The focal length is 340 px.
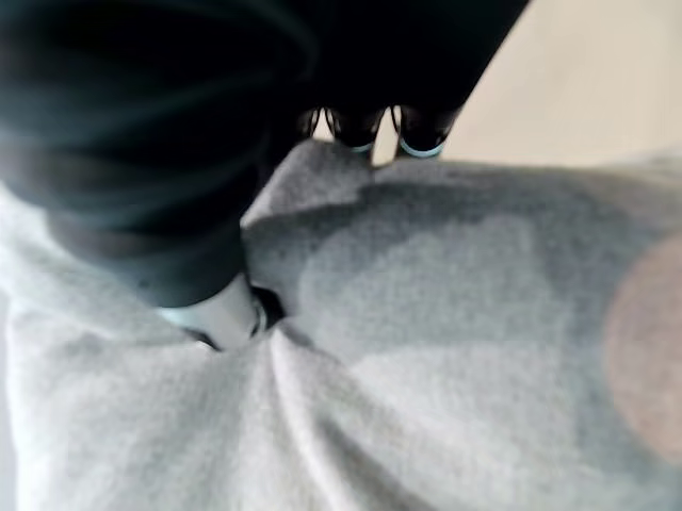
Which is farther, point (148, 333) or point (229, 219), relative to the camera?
point (148, 333)

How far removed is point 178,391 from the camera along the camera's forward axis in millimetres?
106

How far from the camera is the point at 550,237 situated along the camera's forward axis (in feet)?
0.28

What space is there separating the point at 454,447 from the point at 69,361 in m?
0.12

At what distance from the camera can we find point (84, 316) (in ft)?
0.34

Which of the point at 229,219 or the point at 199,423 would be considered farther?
the point at 199,423

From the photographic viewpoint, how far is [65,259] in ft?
0.33

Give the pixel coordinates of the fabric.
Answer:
[426,351]

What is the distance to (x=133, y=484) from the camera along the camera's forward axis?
3.84 inches

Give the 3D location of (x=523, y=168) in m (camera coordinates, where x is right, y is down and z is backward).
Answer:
(0.052, -0.027, -0.089)

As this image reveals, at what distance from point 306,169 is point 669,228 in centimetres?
9.0

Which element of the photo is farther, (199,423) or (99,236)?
(199,423)

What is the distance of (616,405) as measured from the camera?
76 millimetres

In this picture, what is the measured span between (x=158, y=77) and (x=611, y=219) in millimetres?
97

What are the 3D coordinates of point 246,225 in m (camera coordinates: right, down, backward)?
(-0.024, -0.014, -0.104)

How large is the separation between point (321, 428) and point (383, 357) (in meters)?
0.03

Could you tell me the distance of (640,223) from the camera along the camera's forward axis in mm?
78

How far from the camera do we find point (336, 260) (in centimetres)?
9.5
